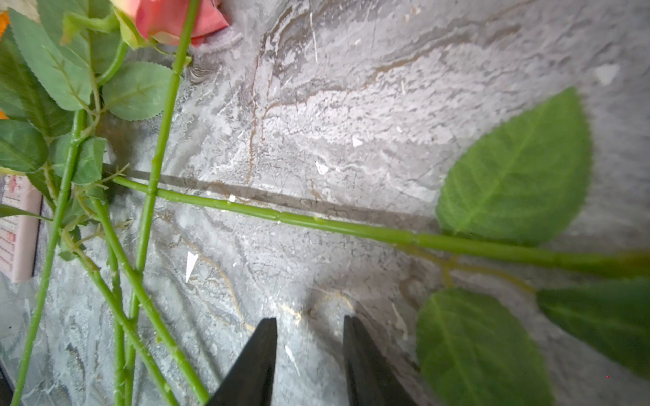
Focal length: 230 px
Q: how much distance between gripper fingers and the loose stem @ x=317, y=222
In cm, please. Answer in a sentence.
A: That's about 4.2 cm.
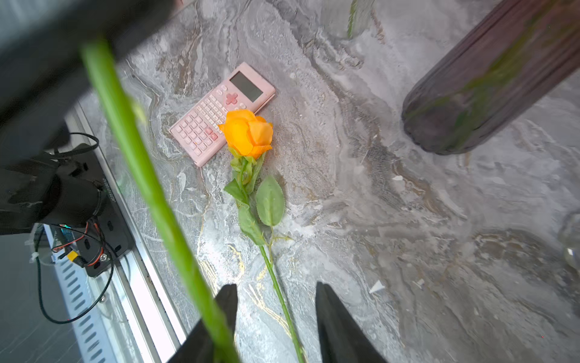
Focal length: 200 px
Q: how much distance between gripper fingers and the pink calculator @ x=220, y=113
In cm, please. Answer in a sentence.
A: That's about 27.7 cm.
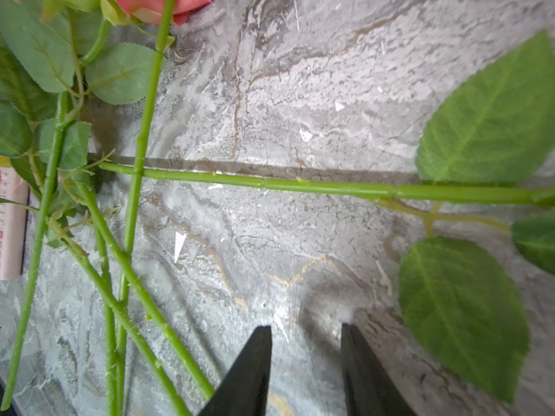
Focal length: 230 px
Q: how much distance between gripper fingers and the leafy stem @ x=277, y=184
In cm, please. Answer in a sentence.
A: That's about 6.1 cm.
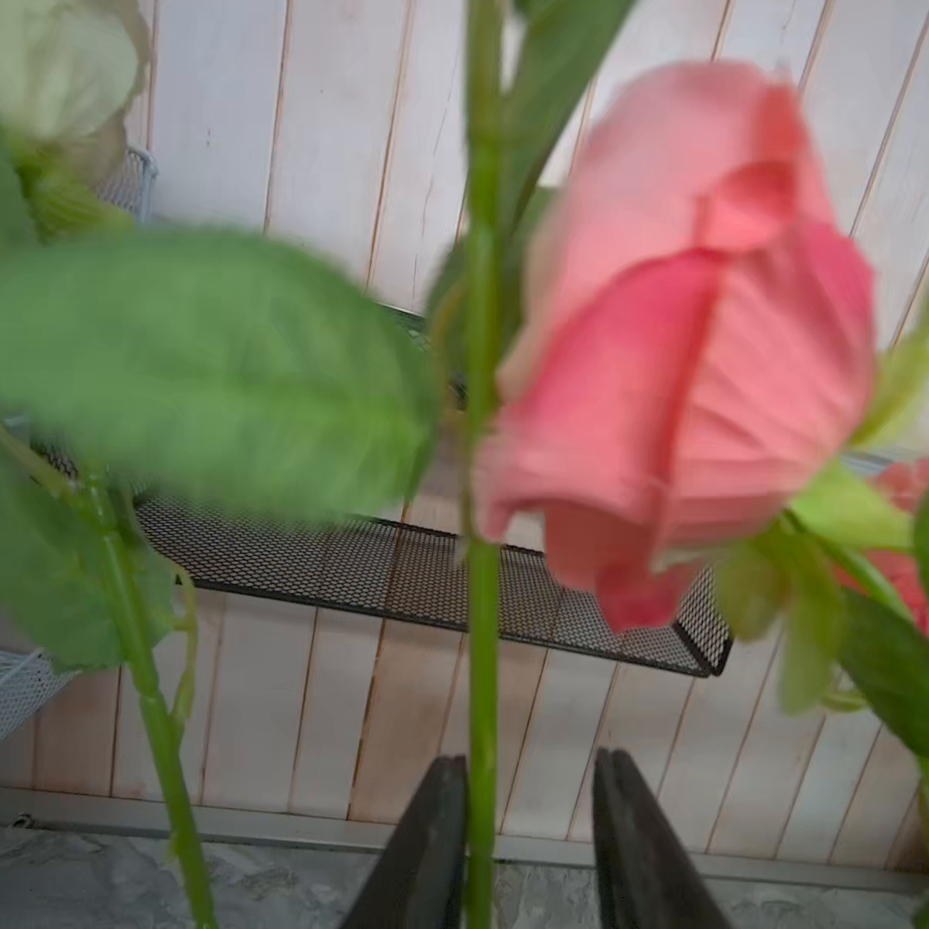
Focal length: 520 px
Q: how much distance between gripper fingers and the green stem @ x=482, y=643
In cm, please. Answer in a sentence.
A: That's about 3.0 cm.
